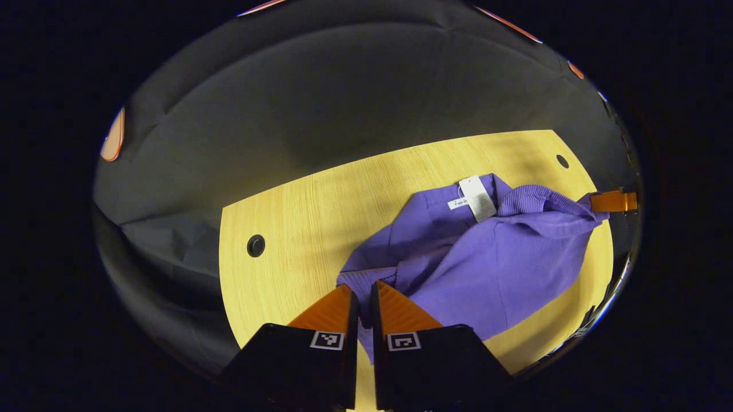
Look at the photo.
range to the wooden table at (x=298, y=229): 13.8 in
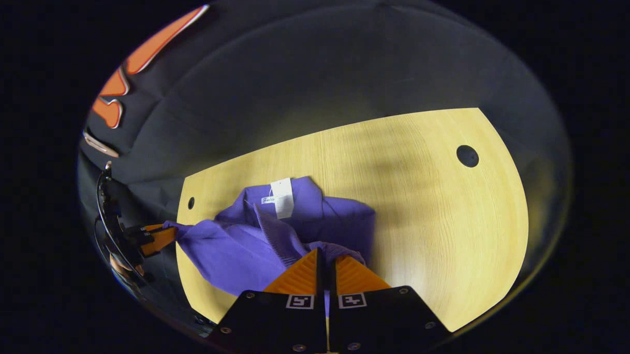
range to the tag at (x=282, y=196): 13.1 in
